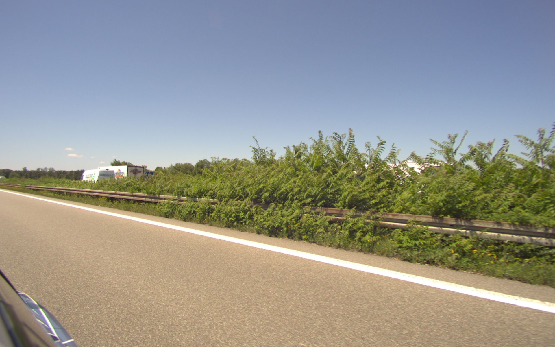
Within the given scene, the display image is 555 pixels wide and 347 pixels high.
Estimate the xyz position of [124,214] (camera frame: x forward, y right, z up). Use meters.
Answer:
(11.50, -5.95, -1.61)

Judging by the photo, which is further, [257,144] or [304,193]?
[257,144]

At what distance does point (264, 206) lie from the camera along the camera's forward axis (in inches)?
309

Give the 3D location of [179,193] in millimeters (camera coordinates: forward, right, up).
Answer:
(12892, -4176, -888)

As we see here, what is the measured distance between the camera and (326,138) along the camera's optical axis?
28.2 feet

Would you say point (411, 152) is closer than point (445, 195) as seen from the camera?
No

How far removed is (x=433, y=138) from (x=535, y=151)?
187 cm

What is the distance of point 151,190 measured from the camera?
488 inches

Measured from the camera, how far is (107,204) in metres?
14.2

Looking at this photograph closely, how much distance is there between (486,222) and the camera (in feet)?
15.1

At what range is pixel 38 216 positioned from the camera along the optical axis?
1127cm

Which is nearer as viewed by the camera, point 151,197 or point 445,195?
point 445,195

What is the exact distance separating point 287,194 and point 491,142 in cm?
455

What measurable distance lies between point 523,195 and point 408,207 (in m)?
1.83

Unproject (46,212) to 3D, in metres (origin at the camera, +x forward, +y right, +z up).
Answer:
(12.66, -9.94, -1.70)

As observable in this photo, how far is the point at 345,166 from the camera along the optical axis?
317 inches

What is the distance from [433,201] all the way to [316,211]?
2.40 m

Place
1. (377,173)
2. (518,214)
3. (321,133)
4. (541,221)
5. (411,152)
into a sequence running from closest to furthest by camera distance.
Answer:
1. (541,221)
2. (518,214)
3. (377,173)
4. (411,152)
5. (321,133)

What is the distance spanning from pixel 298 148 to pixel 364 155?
1.96 meters

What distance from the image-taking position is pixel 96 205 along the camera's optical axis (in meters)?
15.2

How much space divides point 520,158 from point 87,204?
18.7m

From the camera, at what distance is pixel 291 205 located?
23.6 ft

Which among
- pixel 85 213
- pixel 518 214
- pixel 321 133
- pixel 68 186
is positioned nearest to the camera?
pixel 518 214
